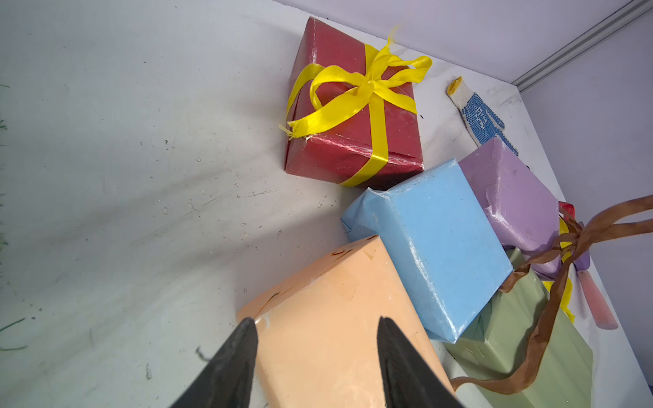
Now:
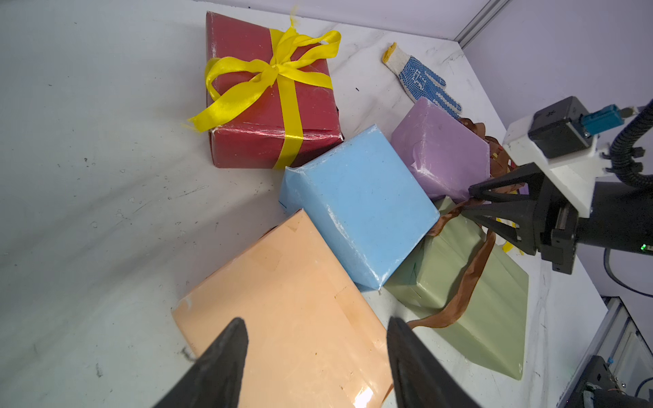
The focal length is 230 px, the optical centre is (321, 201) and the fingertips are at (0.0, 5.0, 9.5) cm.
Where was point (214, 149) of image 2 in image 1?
[294, 154]
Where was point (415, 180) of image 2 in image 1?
[490, 225]
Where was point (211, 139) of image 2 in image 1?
[291, 144]
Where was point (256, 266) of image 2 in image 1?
[333, 291]
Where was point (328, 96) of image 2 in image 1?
[413, 121]
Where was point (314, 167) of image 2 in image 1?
[399, 193]
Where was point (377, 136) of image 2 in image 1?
[456, 171]
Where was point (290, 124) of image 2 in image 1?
[377, 144]
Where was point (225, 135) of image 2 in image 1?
[316, 144]
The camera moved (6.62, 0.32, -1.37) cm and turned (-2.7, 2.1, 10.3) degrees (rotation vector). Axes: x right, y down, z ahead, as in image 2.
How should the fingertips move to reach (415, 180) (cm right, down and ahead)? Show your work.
Match in image 1: (490, 225)
Lens distortion: small
With the camera's turn undone = (490, 225) rotated by (2.7, -2.1, -10.3) degrees = (478, 185)
Parallax in x = 478 - 415 = 63 px
Pixels from centre = 478 - 321 = 157 px
Depth = (focal length * move right - pixels from centre * move ahead) / parallax = (230 * 6.62 - 157 * (-1.37)) / 63 = (1522.6 - (-215.09)) / 63 = 1737.69 / 63 = 27.6 cm
Right of the camera = (x - centre x) * depth / focal length = (415 - 321) * 27.6 / 230 = 11.3 cm
Down from the camera = (y - centre y) * depth / focal length = (180 - 201) * 27.6 / 230 = -2.5 cm
From the fingertips = (right, down, depth) - fingertips = (11.3, -2.5, 27.6) - (0.0, 5.0, 9.5) = (11.3, -7.5, 18.1) cm
Between the fingers? no
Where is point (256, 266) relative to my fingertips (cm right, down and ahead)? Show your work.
Match in image 1: (333, 291)
Lens distortion: small
With the camera's turn undone = (333, 291) rotated by (2.7, -2.1, -10.3) degrees = (339, 276)
Parallax in x = 339 - 256 = 83 px
Pixels from centre = 339 - 321 = 18 px
Depth = (focal length * move right - pixels from centre * move ahead) / parallax = (230 * 6.62 - 18 * (-1.37)) / 83 = (1522.6 - (-24.66)) / 83 = 1547.26 / 83 = 18.6 cm
Right of the camera ≈ -5.2 cm
Down from the camera ≈ 4.9 cm
From the fingertips = (right, down, depth) - fingertips = (-5.2, 4.9, 18.6) - (0.0, 5.0, 9.5) = (-5.2, -0.1, 9.1) cm
Between the fingers? no
